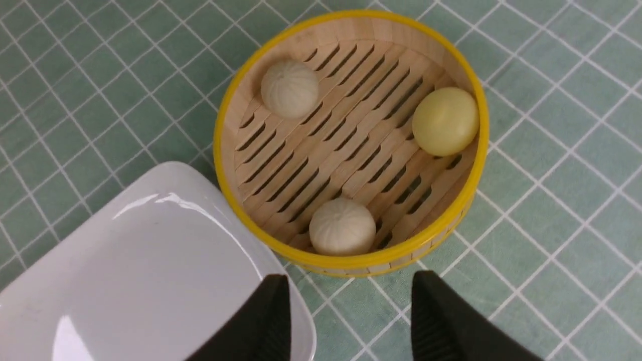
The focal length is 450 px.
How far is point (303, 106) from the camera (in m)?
0.406
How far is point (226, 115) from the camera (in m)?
0.399
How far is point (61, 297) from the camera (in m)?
0.428
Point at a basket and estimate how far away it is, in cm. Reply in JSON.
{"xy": [351, 263], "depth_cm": 33.6}
